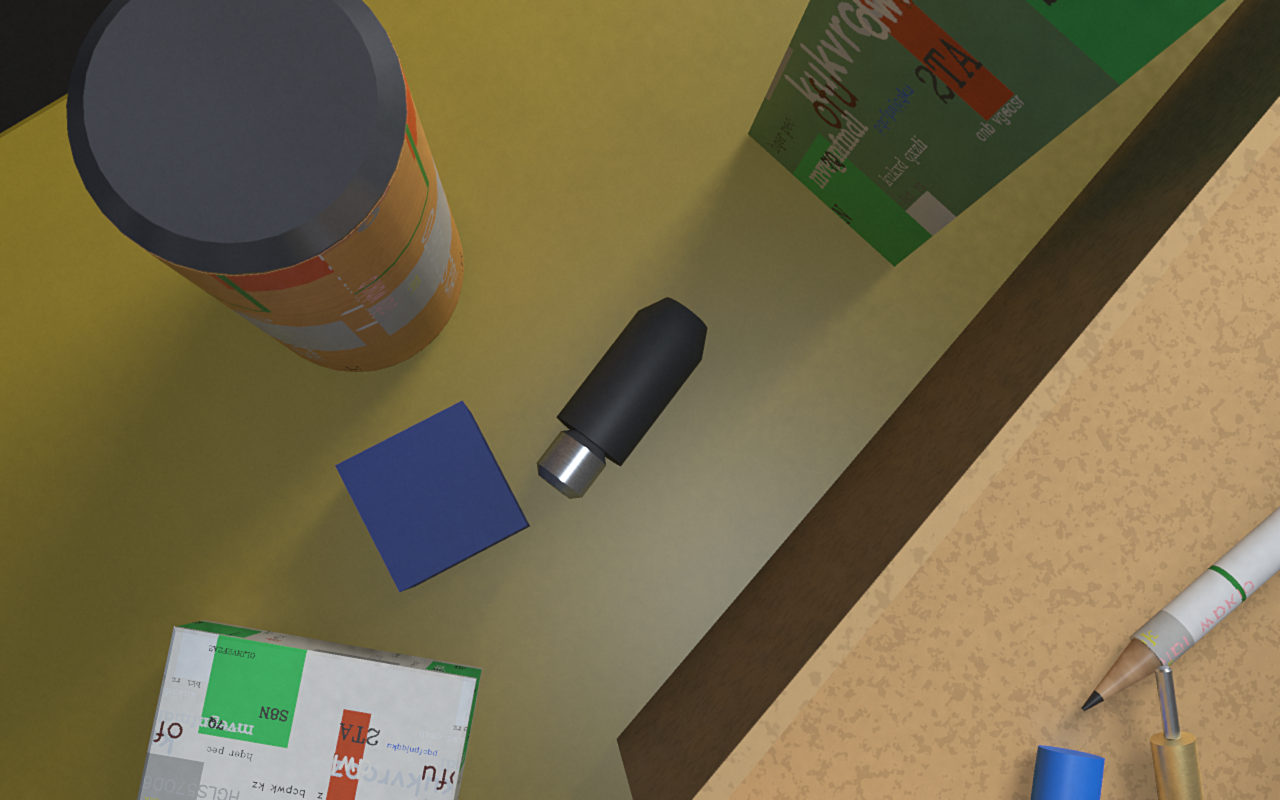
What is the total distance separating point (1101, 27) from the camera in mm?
199

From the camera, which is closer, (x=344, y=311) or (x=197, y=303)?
(x=344, y=311)

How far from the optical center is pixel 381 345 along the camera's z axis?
301 mm

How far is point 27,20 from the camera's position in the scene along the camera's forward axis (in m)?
0.70

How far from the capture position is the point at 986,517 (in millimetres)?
340

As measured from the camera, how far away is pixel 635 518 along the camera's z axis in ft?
1.11

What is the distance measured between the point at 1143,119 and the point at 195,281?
0.25 m

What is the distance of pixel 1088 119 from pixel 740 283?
10.4 centimetres

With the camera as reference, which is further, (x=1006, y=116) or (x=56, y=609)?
(x=56, y=609)

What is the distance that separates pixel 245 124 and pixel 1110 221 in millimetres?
178

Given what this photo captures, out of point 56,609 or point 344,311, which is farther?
point 56,609

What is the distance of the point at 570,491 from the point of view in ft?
1.06

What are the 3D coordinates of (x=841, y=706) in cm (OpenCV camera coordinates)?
(5.0, 7.7, 33.3)

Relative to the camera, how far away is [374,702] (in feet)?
0.99

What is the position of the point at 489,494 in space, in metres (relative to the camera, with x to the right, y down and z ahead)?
(-0.034, 0.022, 0.304)

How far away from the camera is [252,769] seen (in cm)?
29.9

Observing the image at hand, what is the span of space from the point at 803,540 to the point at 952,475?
8.9 cm
